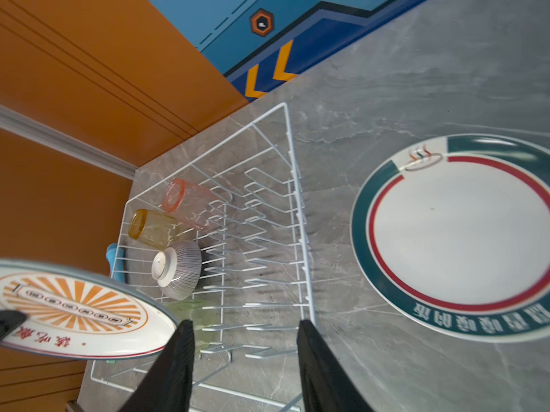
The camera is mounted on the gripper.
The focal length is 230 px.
depth to the spot at pixel column 249, row 327:
0.369 m
Euclidean the spot at pixel column 356, row 18–the spot at pixel column 122, row 164:
0.868 m
the spot at pixel column 52, row 91 depth (from camera):
0.534 m
closest between the spot at pixel column 267, row 380 and the spot at pixel column 356, row 18:
the spot at pixel column 267, row 380
the spot at pixel column 122, row 164 depth value:
0.841 m
closer one (the spot at pixel column 170, row 103, the spot at pixel column 415, row 41):
the spot at pixel column 415, row 41
